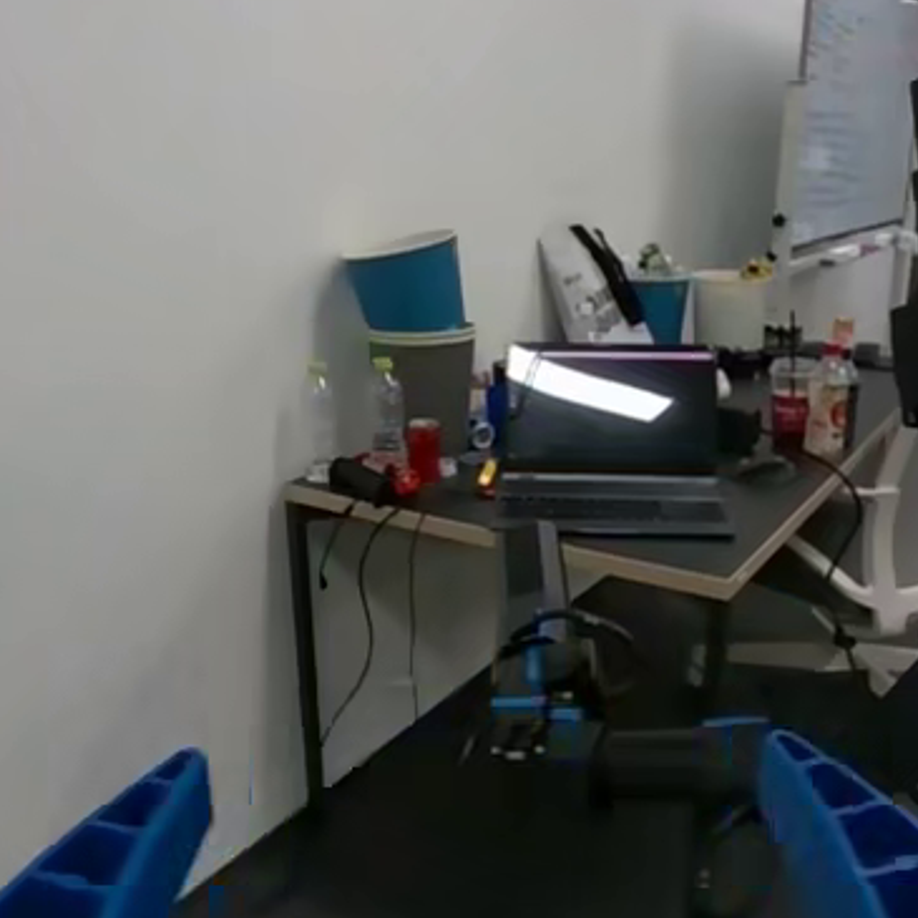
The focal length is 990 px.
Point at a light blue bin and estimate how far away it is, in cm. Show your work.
Position in the image: (426, 277)
Opposite edges: (356, 291), (458, 279)
Apparent size = sqrt((458 - 356)**2 + (291 - 279)**2) = 103 px
Physical size ~ 17.9 cm
Depth = focal length * physical size / apparent size = 990 * 17.9 / 103 = 172.0 cm
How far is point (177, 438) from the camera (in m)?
1.487
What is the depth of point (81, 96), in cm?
127.0
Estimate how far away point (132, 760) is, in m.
1.508
